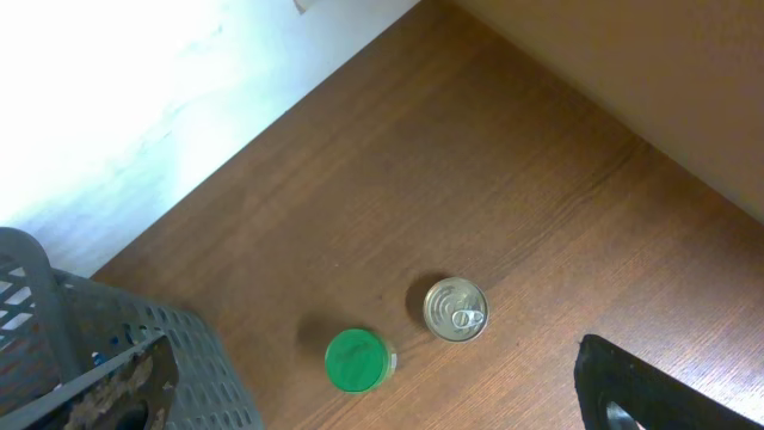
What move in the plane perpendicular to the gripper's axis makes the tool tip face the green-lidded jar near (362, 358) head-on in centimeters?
left 1.9 cm and down 24.1 cm
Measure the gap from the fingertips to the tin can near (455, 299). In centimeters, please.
roughly 38.3 cm
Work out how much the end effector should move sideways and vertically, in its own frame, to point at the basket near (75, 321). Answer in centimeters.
left 23.2 cm and down 12.5 cm
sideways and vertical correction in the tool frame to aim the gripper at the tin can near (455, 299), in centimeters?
right 8.9 cm and down 21.3 cm
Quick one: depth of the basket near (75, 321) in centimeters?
roughly 29.2 cm
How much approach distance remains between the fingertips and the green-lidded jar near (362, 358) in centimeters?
roughly 23.9 cm
